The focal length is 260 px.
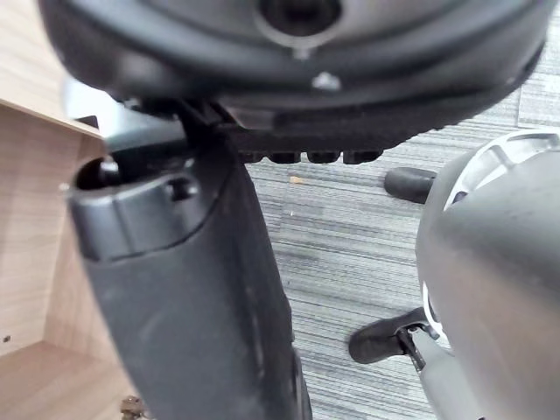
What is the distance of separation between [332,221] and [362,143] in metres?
0.486

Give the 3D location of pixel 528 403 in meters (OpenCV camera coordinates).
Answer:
(0.112, 0.088, 0.118)

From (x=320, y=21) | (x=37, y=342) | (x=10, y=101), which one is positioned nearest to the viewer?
(x=320, y=21)

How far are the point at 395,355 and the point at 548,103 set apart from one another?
574 mm

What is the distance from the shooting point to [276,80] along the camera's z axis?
48 millimetres

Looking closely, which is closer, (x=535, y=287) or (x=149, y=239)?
(x=149, y=239)

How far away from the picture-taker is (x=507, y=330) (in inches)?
5.21

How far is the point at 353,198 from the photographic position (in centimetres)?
55.8

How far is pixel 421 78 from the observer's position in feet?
0.163

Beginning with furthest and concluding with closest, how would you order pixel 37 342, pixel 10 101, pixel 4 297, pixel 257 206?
pixel 37 342 → pixel 4 297 → pixel 10 101 → pixel 257 206

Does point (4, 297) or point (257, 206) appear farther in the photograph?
point (4, 297)

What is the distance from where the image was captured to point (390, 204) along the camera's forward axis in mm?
548

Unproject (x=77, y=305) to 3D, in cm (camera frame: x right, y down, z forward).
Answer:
(-43.7, 19.3, 55.0)

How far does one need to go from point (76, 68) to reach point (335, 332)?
1.909 ft

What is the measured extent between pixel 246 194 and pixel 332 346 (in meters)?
0.560

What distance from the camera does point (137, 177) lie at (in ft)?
0.174

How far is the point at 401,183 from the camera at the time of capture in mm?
527

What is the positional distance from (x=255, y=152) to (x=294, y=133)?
26 millimetres

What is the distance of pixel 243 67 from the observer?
0.149 feet

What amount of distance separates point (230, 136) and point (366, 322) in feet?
1.825

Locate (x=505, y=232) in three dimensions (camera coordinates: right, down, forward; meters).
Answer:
(0.122, 0.010, 0.147)

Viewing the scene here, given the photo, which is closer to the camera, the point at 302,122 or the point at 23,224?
the point at 302,122

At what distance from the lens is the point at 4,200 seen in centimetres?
43.6
